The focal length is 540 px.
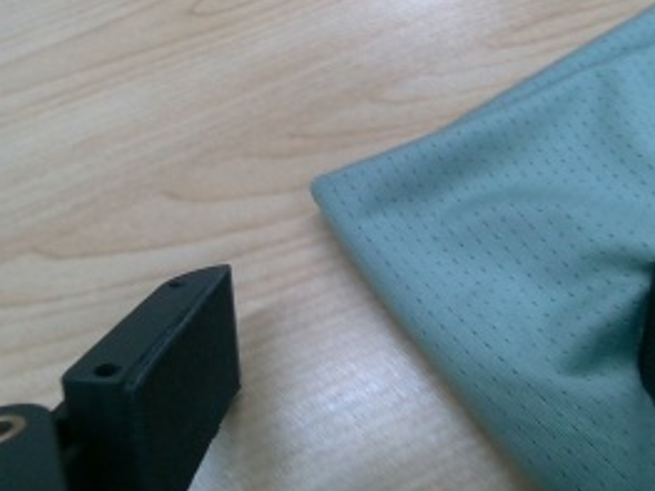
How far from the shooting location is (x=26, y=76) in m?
0.15

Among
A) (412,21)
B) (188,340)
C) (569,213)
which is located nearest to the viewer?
(188,340)

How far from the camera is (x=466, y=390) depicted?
0.09 metres

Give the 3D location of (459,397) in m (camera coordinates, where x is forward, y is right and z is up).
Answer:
(0.092, 0.023, -0.027)

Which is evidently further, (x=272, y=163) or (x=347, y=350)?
(x=272, y=163)

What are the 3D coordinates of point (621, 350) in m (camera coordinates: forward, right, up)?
(0.088, 0.051, -0.018)

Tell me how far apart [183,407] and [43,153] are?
0.295 ft

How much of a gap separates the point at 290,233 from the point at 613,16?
101 mm

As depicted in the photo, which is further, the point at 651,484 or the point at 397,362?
the point at 397,362

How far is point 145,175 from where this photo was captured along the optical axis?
12.8 centimetres

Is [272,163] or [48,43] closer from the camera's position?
[272,163]

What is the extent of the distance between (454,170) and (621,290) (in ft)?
0.12

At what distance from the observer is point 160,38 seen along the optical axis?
0.15 metres

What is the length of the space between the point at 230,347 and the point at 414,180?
45mm

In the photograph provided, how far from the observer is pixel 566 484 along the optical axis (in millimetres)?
77

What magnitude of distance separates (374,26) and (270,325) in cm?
8.3

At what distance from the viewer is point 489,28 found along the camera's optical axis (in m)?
0.14

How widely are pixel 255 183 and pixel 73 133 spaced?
0.05 m

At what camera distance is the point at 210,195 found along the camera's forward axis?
0.12 meters

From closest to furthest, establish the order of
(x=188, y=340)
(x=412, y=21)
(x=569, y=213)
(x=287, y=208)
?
1. (x=188, y=340)
2. (x=569, y=213)
3. (x=287, y=208)
4. (x=412, y=21)

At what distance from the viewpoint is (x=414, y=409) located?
9.7 centimetres

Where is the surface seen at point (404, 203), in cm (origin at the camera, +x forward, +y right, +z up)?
(10.1, 1.5, 0.8)

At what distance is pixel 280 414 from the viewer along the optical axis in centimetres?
10.0
